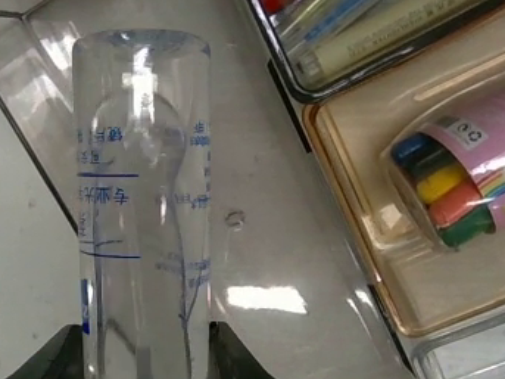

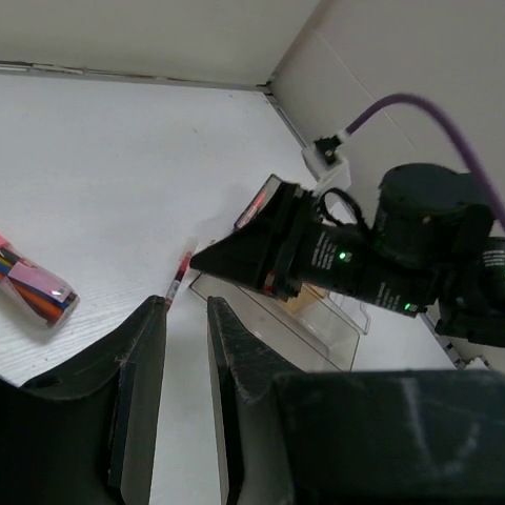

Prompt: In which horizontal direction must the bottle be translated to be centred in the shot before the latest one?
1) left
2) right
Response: 2

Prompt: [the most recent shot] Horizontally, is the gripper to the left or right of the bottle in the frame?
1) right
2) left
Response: 1

